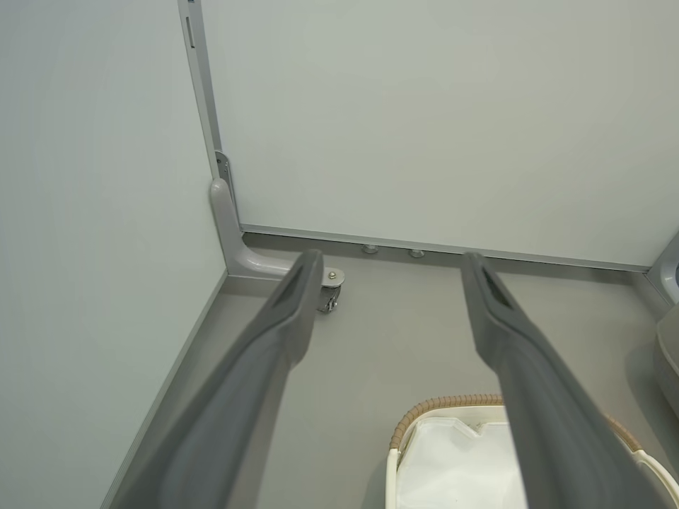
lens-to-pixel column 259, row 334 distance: 81 mm
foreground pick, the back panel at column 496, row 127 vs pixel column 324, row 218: the back panel at column 496, row 127
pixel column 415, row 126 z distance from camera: 574 mm
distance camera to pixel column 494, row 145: 580 mm
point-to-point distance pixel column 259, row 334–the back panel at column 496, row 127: 607 mm
